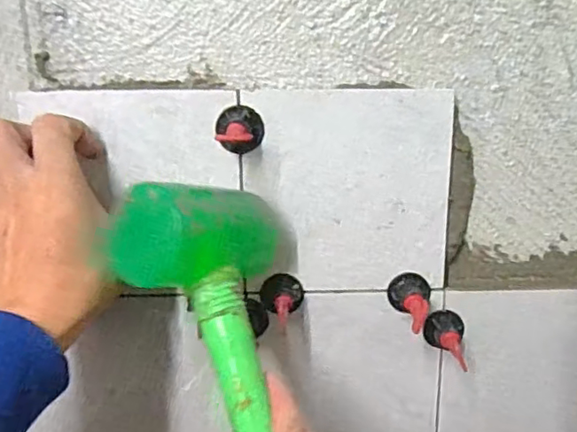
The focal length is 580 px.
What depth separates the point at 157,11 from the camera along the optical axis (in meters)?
0.402

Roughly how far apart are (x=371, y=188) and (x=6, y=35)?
10.80 inches

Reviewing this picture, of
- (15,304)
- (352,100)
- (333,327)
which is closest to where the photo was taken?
(15,304)

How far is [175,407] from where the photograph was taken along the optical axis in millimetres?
459

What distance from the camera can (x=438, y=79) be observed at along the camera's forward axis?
413 millimetres

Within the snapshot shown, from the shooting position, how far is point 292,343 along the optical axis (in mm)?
444

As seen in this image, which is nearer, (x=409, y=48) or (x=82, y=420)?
(x=409, y=48)

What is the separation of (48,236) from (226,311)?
0.109 metres

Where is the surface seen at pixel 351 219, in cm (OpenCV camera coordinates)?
(4.6, 0.3, 42.0)

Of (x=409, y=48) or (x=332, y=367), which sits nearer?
(x=409, y=48)

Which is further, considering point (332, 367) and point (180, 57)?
point (332, 367)

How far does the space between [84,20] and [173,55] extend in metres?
0.063

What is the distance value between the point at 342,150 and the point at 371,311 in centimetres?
12.7

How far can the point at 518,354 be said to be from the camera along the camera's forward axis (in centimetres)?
44.9

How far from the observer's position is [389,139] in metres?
0.406

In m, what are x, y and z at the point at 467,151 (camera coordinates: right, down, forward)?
(0.130, -0.047, 0.416)

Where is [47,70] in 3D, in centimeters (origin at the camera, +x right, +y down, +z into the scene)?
(-16.8, -10.2, 41.1)

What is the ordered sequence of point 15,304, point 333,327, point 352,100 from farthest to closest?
point 333,327, point 352,100, point 15,304

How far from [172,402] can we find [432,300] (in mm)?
218

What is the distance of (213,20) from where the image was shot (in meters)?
0.403

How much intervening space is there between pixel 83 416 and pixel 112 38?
289 millimetres

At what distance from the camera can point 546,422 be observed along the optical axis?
466 millimetres

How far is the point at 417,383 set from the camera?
458mm
